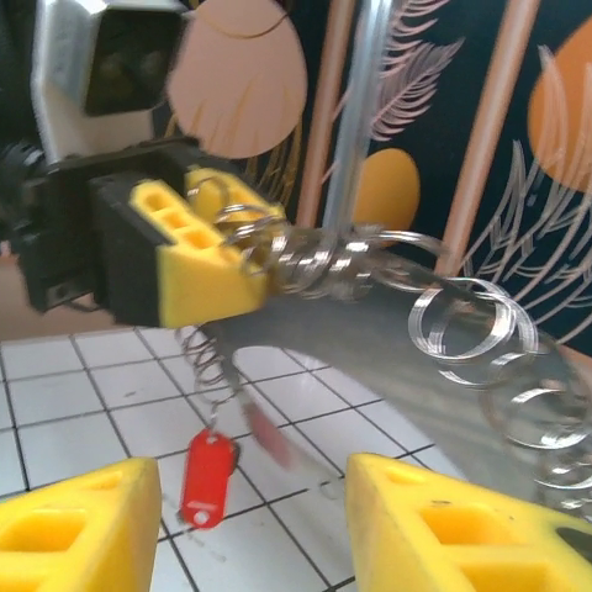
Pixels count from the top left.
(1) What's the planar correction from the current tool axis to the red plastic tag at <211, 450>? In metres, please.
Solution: left by 0.017 meters, then down by 0.094 meters
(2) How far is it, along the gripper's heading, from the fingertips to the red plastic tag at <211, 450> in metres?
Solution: about 0.107 meters
